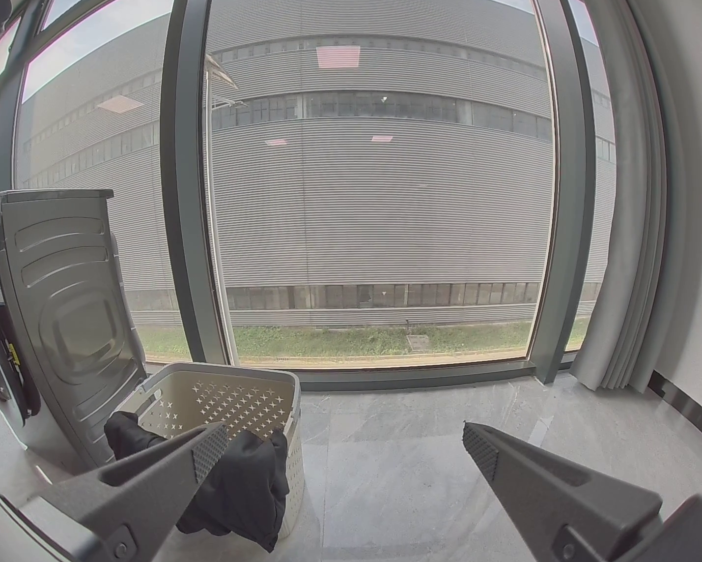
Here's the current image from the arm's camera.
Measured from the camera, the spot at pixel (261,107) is 77.3 cm away.
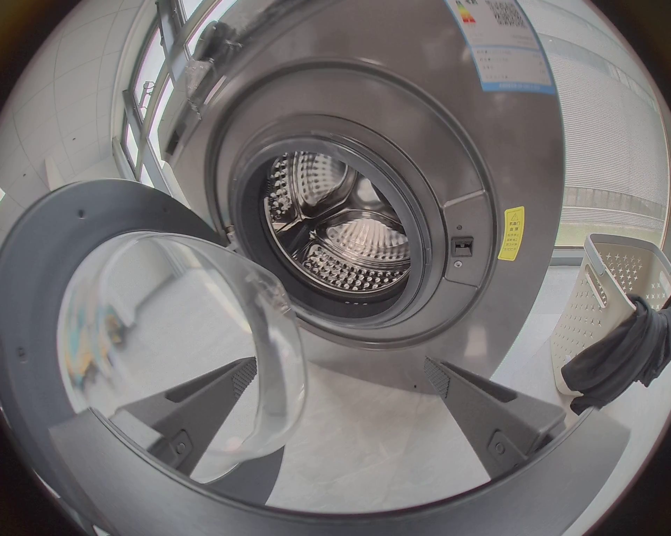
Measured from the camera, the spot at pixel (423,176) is 13.8 cm away.
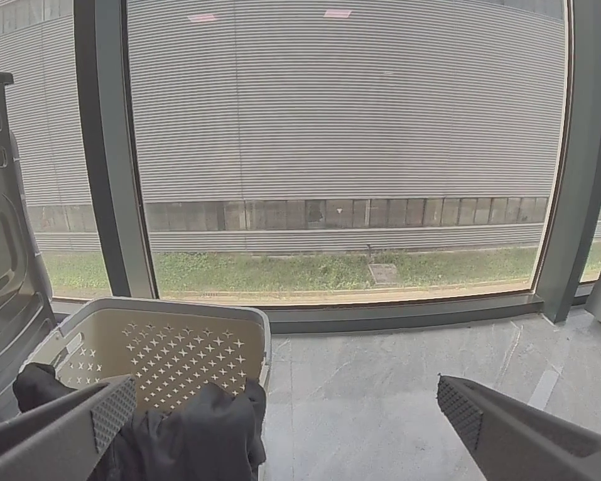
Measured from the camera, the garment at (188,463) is 32.9 cm away.
